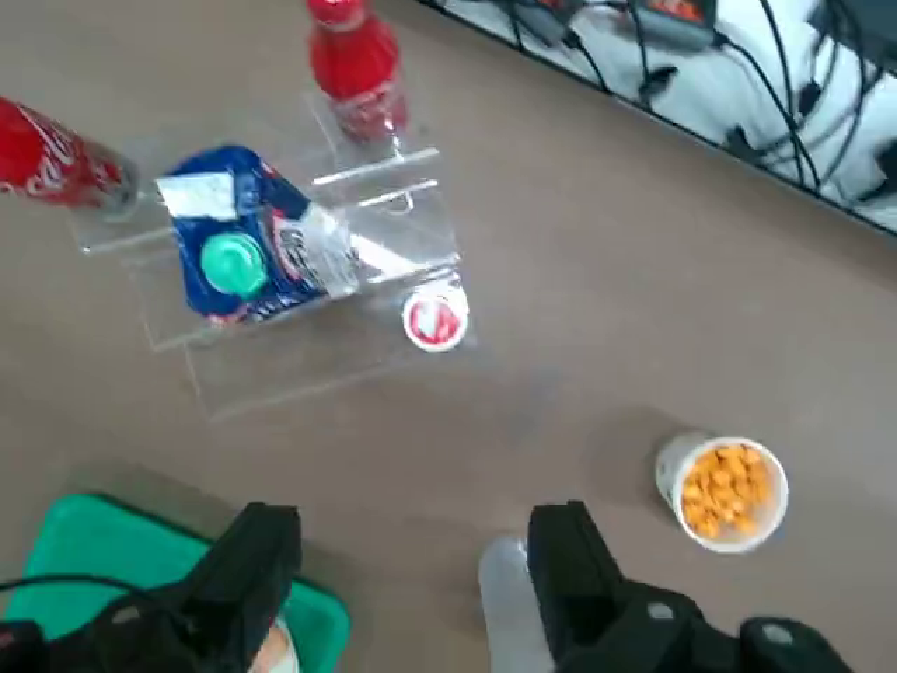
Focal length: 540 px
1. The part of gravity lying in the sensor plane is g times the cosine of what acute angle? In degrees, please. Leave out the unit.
85
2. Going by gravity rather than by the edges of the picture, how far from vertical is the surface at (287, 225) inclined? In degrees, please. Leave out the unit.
5
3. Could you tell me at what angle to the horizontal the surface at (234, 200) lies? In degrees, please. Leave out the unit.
27
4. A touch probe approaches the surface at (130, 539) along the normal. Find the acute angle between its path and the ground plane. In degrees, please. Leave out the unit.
82
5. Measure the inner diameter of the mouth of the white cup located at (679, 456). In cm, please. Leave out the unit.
11.0
